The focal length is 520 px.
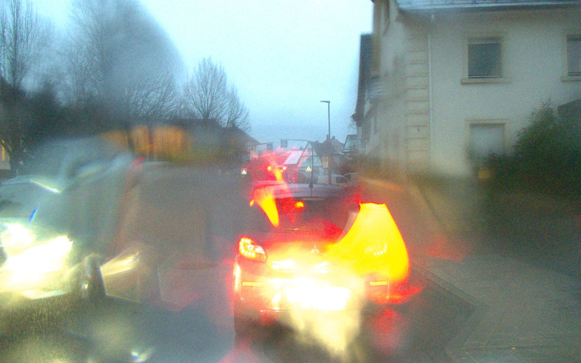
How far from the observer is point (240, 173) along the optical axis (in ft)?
237

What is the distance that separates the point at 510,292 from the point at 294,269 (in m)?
3.62

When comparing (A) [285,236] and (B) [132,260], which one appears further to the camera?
(B) [132,260]

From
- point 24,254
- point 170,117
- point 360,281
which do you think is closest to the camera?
point 360,281

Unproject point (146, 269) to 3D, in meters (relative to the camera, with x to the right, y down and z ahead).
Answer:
(-2.59, 1.51, 9.38)

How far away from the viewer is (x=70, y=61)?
24611 mm

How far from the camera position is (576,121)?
53.7 feet

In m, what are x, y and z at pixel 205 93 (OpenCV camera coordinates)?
(-7.61, -7.55, 46.68)

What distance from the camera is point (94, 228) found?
6965 millimetres

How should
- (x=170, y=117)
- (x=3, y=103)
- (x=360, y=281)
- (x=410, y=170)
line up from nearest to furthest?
(x=360, y=281) < (x=3, y=103) < (x=410, y=170) < (x=170, y=117)

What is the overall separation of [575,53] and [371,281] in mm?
15249

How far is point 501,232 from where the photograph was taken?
1430 centimetres

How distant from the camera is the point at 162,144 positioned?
3361cm

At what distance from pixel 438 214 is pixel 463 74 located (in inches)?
188

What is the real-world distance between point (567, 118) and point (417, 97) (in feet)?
14.2

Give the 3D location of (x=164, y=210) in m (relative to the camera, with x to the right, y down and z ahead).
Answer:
(-5.92, 1.30, 24.56)

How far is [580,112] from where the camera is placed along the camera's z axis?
16.3 metres

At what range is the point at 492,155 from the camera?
14.8 m

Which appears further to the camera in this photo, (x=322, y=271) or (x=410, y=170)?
(x=410, y=170)

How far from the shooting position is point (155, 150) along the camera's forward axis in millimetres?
27760

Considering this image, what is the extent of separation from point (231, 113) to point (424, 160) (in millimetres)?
31938

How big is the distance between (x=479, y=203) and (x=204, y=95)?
1339 inches
